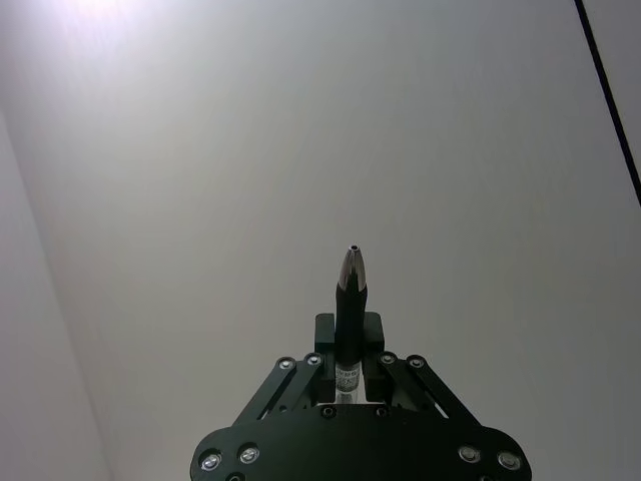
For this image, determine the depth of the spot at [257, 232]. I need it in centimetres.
~47.9 centimetres
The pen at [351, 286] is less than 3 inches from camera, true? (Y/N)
N
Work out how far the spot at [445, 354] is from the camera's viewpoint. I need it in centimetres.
~37.4 centimetres
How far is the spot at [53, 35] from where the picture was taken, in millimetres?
~655 millimetres
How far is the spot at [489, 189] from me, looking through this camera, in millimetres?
~329 millimetres
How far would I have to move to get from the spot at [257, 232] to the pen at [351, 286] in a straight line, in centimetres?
~34.4 centimetres
